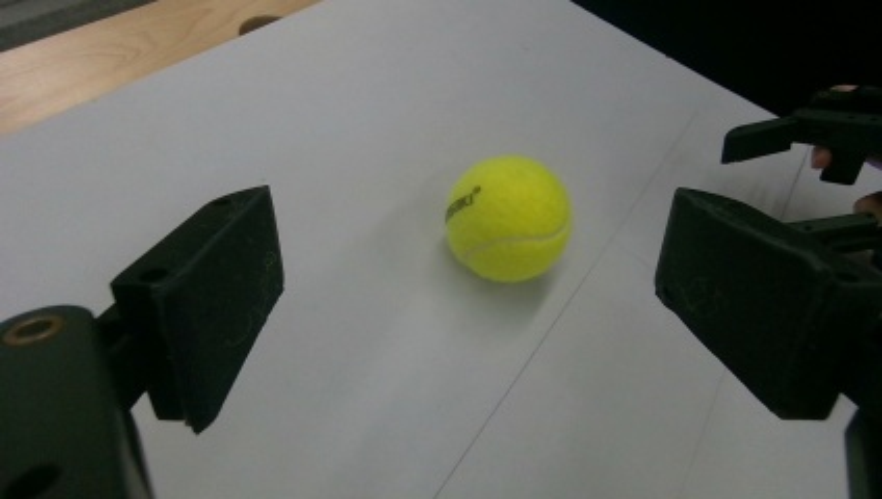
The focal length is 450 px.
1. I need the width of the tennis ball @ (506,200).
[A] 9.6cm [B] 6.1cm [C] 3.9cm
[B]
